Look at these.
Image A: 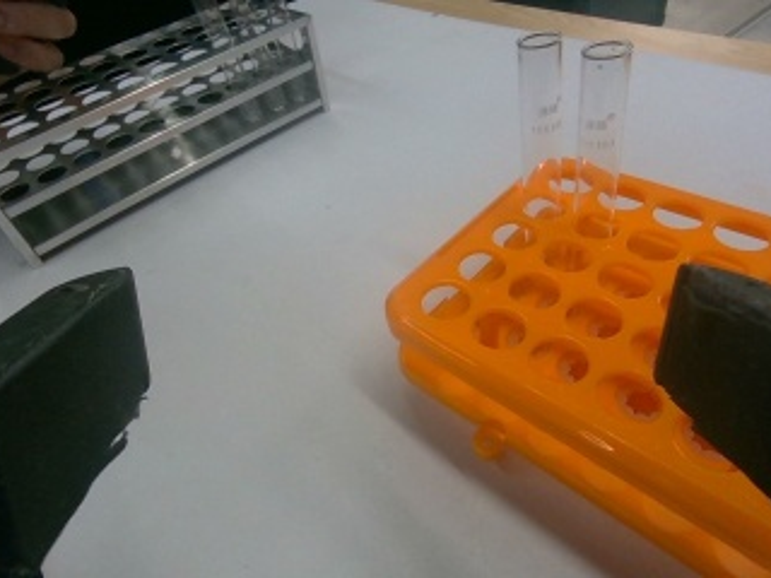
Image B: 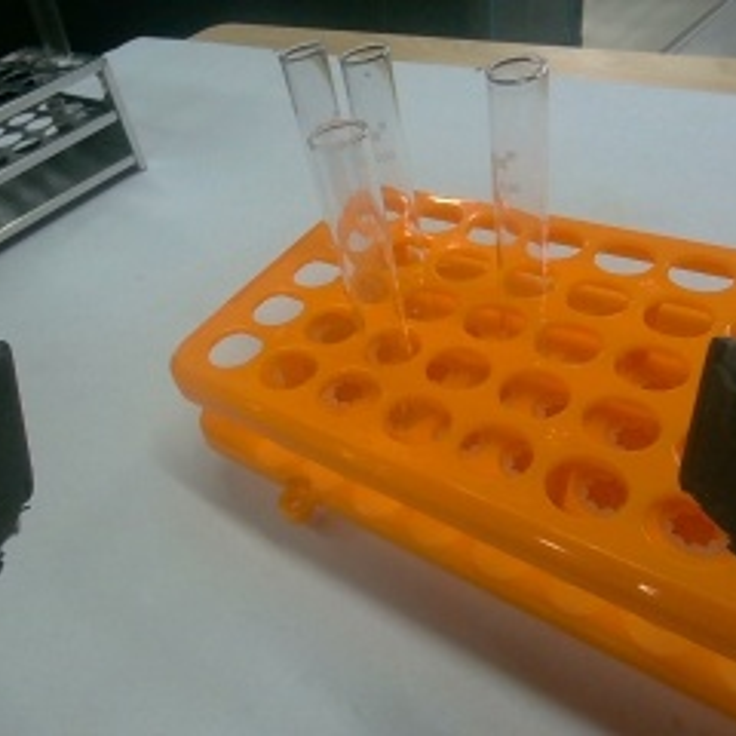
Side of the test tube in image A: right.
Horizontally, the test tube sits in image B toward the right.
